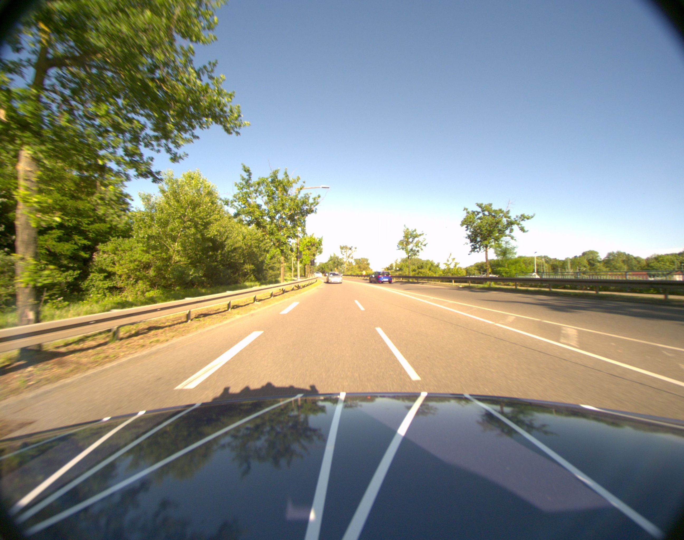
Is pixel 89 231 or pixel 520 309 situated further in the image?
pixel 89 231

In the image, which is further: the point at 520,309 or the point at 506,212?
the point at 506,212

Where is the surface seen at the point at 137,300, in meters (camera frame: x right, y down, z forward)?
(-10.89, 1.48, 12.70)

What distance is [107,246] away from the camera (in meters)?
13.3

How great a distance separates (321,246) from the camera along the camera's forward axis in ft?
90.2

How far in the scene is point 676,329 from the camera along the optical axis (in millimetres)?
5751

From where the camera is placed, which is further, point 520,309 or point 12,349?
point 520,309

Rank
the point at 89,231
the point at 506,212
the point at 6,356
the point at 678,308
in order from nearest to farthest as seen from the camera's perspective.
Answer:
the point at 6,356
the point at 678,308
the point at 89,231
the point at 506,212

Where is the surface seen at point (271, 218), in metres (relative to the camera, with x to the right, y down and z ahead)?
(-4.70, -3.56, 15.65)

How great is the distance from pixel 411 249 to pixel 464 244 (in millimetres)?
11128

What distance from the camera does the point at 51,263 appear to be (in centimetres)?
1112

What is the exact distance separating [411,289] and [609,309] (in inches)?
419

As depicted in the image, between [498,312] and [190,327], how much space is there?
10083 mm

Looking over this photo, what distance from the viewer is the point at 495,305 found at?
985 cm

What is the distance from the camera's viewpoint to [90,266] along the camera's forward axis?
42.8ft

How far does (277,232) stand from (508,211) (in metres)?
16.0

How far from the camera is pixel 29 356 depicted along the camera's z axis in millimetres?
3428

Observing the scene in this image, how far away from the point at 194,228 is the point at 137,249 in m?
3.67

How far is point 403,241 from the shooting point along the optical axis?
2879 cm

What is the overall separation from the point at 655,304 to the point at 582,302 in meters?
1.82

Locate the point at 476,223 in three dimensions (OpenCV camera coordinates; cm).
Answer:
(970, -353, 1746)

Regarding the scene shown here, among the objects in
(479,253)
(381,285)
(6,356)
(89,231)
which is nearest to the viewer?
(6,356)

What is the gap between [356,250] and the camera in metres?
65.7
